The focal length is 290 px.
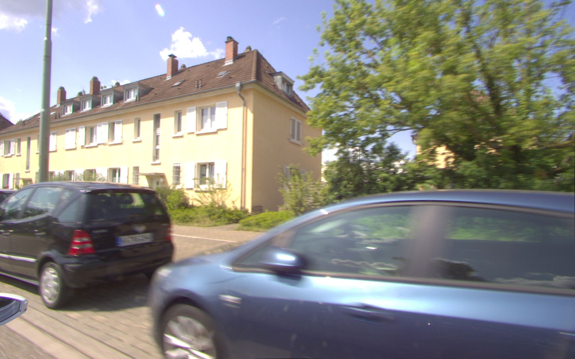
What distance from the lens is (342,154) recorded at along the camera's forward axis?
474 inches

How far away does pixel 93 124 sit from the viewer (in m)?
20.3

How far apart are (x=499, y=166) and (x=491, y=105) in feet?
6.03

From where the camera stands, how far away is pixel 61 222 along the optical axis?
3.65 meters

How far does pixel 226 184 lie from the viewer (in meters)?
14.2

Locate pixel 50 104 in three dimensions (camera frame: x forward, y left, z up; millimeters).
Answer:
(12659, 10221, 3348)

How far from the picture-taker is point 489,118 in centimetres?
966

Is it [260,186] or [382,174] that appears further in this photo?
[260,186]

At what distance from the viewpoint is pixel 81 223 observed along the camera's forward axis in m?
3.65

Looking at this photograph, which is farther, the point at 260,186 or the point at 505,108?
the point at 260,186

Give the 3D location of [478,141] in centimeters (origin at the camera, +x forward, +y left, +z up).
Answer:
(1060, -689, 150)

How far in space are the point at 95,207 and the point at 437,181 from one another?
29.9 feet

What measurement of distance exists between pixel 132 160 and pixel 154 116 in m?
3.07

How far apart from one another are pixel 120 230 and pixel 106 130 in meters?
18.7

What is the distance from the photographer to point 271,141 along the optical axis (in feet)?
50.5

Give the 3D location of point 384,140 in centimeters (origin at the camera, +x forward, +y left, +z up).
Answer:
(1212, -398, 175)

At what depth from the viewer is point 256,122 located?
46.7ft

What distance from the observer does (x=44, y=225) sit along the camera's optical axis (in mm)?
3885

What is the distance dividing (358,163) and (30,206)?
933 cm

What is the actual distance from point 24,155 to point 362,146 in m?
28.8

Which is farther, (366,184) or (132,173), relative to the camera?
(132,173)

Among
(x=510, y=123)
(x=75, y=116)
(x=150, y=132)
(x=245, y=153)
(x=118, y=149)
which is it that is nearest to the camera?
(x=510, y=123)

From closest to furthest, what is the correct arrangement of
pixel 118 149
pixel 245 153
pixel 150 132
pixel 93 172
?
pixel 245 153
pixel 150 132
pixel 118 149
pixel 93 172
